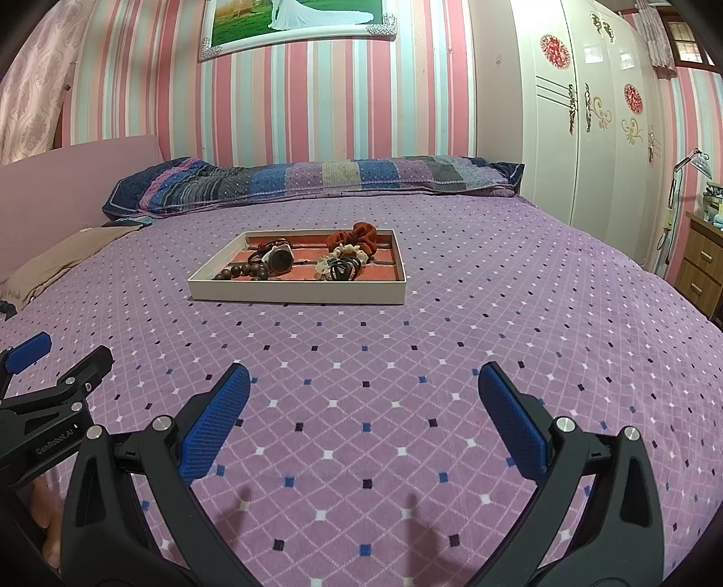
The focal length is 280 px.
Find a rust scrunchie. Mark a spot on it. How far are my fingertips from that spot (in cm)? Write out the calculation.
Where the fingertips would meet: pixel (362, 364), depth ≈ 12.9 cm
Rust scrunchie: pixel (362, 235), depth ≈ 49.2 cm
Forward = object depth − fingertip depth = 49.2 − 12.9 = 36.3 cm
Right of the fingertips ≈ 0.3 cm
Down from the fingertips ≈ -12.9 cm
Distance = √(forward² + right² + down²) = √(36.3² + 0.3² + (-12.9)²) = 38.5 cm
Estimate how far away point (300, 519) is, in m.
0.13
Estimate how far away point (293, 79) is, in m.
1.39
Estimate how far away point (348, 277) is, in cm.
41.4
